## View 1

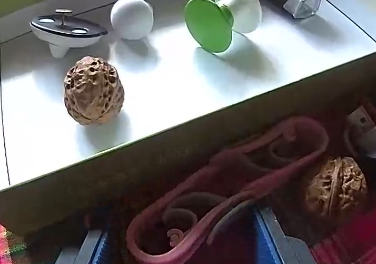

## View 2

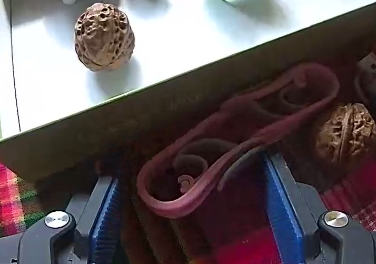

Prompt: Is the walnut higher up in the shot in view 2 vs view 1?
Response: yes

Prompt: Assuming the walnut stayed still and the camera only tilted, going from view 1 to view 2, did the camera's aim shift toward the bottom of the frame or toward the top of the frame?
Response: toward the bottom of the frame

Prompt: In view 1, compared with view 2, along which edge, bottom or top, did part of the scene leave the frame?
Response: bottom

